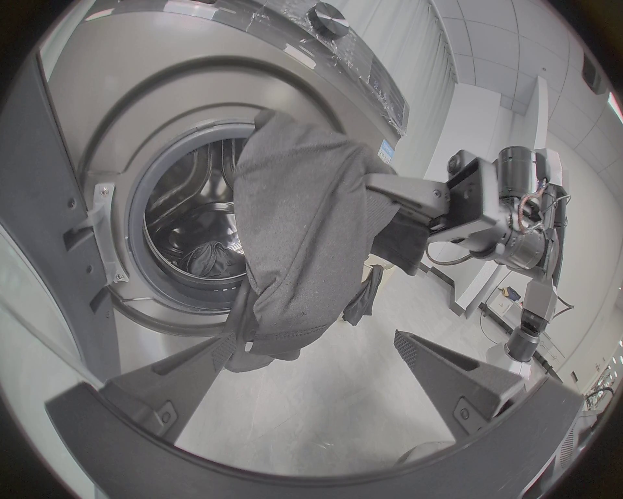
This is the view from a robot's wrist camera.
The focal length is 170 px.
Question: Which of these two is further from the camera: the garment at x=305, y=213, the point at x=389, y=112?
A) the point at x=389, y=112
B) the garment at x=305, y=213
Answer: A)

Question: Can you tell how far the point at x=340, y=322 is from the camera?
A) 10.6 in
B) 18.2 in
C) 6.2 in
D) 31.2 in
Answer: D)

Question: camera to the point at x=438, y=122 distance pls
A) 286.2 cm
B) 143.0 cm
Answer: B)

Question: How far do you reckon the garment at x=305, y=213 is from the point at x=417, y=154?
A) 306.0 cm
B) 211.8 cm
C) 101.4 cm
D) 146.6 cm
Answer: B)

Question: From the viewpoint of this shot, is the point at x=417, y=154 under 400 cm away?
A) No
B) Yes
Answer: B)

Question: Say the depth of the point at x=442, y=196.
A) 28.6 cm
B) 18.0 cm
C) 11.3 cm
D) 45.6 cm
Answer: C)

